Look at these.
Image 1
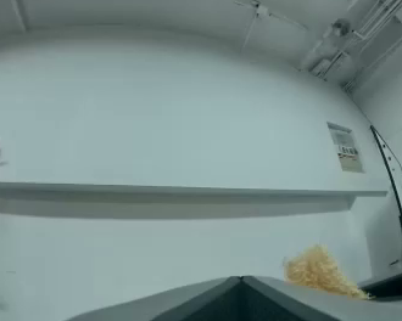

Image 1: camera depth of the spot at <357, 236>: 115.6cm
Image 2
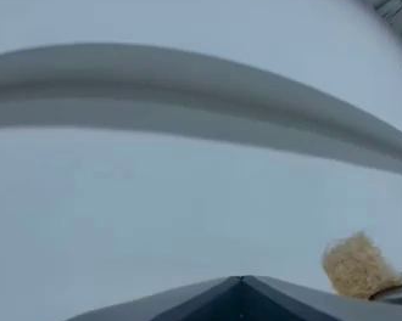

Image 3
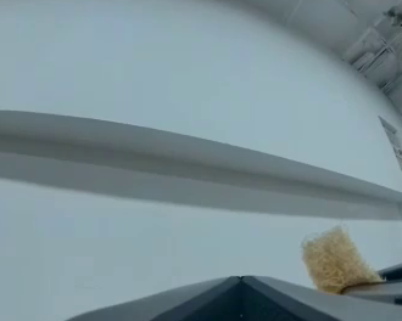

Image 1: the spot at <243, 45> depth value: 158.9cm
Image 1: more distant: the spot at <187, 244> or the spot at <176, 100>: the spot at <176, 100>
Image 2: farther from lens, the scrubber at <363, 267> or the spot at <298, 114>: the spot at <298, 114>
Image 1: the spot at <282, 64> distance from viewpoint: 169.3cm
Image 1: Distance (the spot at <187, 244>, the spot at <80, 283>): 62.4cm
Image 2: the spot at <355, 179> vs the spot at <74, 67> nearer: the spot at <74, 67>
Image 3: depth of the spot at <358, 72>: 125.3cm
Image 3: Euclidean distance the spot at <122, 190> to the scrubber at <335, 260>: 52.7cm
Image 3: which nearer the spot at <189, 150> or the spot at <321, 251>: the spot at <321, 251>
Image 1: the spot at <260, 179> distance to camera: 105.8cm
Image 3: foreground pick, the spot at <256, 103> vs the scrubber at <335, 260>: the scrubber at <335, 260>
